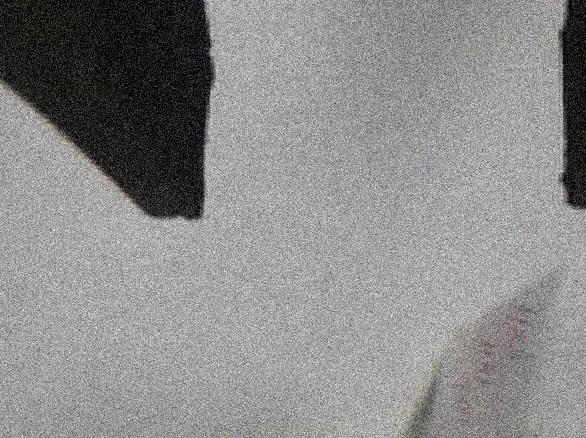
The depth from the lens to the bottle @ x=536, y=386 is 191 mm.
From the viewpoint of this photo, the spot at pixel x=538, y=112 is 318 mm away.
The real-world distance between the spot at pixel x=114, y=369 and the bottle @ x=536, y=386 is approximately 122 mm.
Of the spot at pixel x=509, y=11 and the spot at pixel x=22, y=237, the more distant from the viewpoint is the spot at pixel x=509, y=11.
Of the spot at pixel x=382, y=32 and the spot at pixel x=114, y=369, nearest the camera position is the spot at pixel x=114, y=369.
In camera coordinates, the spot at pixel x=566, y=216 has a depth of 307 mm.
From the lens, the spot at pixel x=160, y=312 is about 277 mm away.
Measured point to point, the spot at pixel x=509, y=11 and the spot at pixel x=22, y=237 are 162 mm apart.
